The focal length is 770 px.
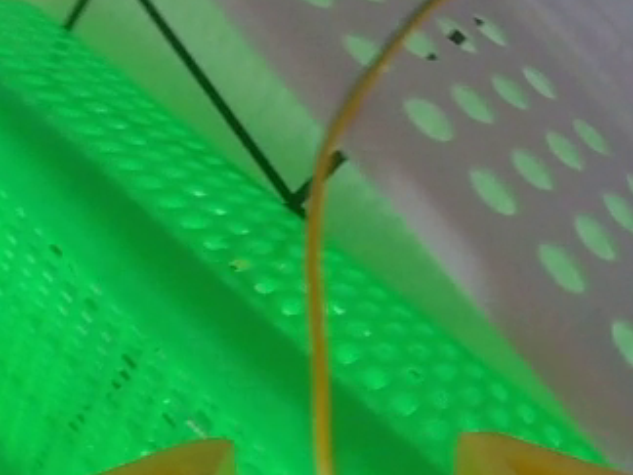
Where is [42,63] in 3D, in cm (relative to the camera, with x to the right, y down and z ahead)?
(-7.2, -4.6, 20.2)

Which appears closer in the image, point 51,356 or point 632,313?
point 632,313

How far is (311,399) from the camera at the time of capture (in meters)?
0.105

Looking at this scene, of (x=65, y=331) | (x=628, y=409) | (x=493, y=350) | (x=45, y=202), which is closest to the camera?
(x=628, y=409)

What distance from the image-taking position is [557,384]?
10.1 centimetres

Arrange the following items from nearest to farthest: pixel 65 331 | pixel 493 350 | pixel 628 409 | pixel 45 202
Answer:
pixel 628 409 < pixel 45 202 < pixel 493 350 < pixel 65 331

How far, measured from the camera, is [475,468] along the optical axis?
0.270 ft

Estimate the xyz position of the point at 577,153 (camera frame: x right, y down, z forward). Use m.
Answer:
(0.048, -0.016, 0.140)

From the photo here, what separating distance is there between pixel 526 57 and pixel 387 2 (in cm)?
3.7

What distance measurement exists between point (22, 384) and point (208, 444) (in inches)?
10.00

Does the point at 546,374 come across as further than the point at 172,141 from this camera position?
No

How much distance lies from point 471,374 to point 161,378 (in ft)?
0.402

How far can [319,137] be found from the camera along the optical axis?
0.208m

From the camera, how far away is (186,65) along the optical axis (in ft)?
0.750

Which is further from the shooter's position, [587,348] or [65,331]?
[65,331]

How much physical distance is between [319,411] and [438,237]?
0.028 metres

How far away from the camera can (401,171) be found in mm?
107

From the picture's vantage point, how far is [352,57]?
4.62 inches

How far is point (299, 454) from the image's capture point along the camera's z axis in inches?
4.11

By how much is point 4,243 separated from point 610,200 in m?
0.240

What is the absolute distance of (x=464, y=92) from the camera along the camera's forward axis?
0.429 feet

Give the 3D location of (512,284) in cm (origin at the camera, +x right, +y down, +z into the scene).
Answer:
(2.6, 0.6, 10.3)

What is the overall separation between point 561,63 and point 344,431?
0.101 m
